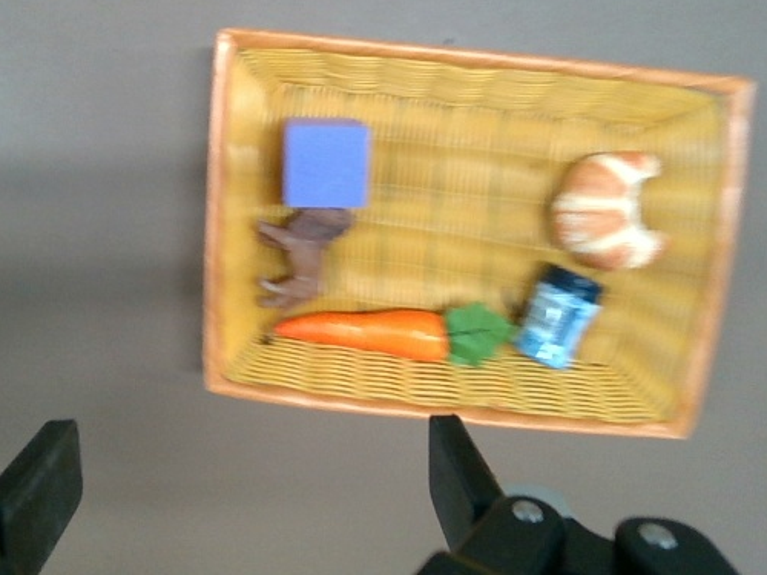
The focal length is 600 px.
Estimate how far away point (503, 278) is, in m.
0.513
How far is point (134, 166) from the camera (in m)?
0.509
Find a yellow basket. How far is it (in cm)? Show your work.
Position in the image: (479, 131)
Opposite edges: (207, 211), (731, 260)
Size in the image = sqrt((731 - 207)**2 + (260 - 211)**2) = 526 px
Actual size ~ 40.0 cm
Depth = focal length * actual size / size in the image = 600 * 40.0 / 526 = 45.6 cm
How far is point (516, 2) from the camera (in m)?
0.485
